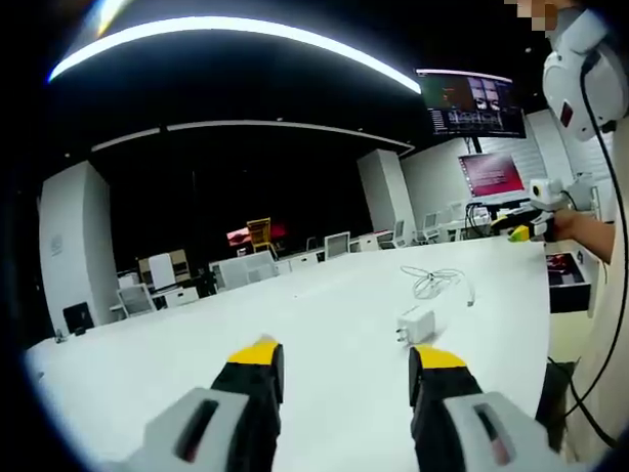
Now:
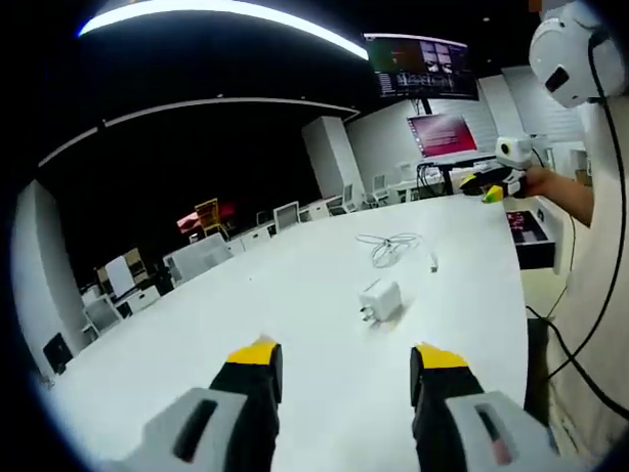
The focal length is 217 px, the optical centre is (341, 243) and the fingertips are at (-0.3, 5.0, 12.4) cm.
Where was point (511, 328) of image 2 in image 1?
[532, 362]
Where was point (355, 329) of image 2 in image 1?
[388, 350]
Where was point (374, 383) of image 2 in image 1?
[395, 397]
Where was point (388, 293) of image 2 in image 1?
[424, 318]
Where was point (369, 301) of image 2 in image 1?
[405, 324]
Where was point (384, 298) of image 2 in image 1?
[420, 322]
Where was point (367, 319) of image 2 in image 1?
[401, 341]
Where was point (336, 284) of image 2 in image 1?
[377, 309]
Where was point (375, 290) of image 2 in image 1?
[412, 314]
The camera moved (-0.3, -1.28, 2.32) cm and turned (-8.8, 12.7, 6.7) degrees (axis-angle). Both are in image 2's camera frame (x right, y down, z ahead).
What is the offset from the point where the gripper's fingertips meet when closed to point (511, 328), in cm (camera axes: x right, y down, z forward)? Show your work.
In image 1: (532, 362)
Lens distortion: too large to triangulate
Depth by eye ≈ 14.4 cm
Right of the camera ≈ 15.9 cm
Down from the camera ≈ 8.0 cm
From the fingertips = (right, down, depth) - fingertips = (15.9, 8.0, 14.4) - (-0.3, 5.0, 12.4) = (16.2, 3.0, 2.0) cm
Between the fingers? no
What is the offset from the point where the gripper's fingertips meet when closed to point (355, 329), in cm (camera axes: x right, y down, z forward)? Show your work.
In image 1: (388, 350)
Lens distortion: too large to triangulate
Depth by eye ≈ 24.4 cm
Right of the camera ≈ 1.7 cm
Down from the camera ≈ 10.3 cm
From the fingertips = (right, down, depth) - fingertips = (1.7, 10.3, 24.4) - (-0.3, 5.0, 12.4) = (2.0, 5.3, 12.0) cm
Between the fingers? no
